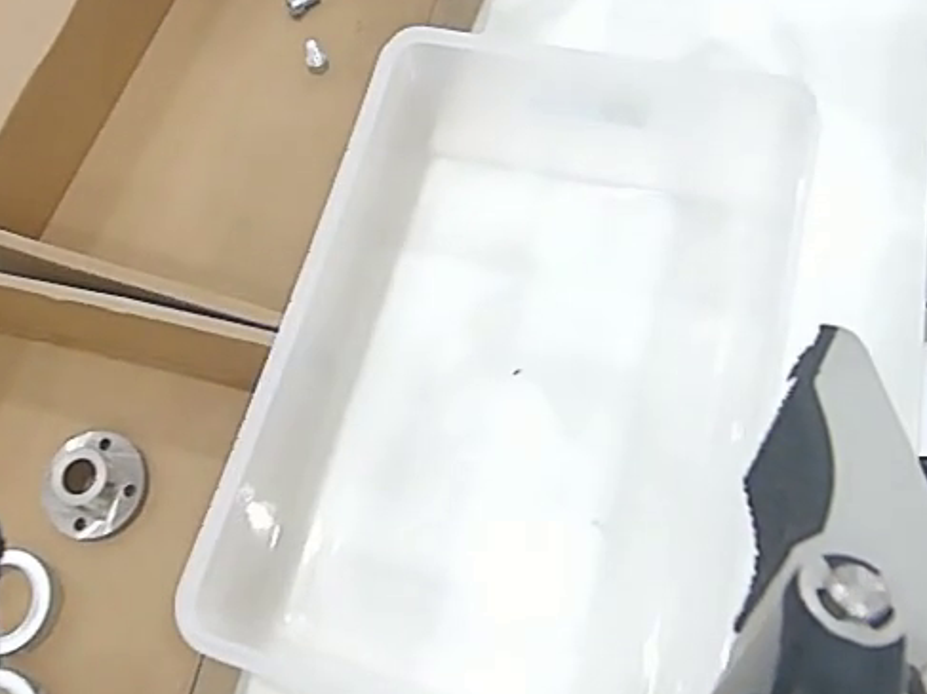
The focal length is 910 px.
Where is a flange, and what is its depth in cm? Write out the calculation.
Pixel: (92, 483)
Edge pixels: (95, 430), (95, 540)
Span in pixels = 540 - 430 = 110 px
True span: about 5.6 cm
Depth = focal length * true span / span in pixels = 910 * 5.6 / 110 = 46.3 cm
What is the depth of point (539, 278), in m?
0.48
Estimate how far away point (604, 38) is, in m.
0.54
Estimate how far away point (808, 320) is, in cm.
44.1
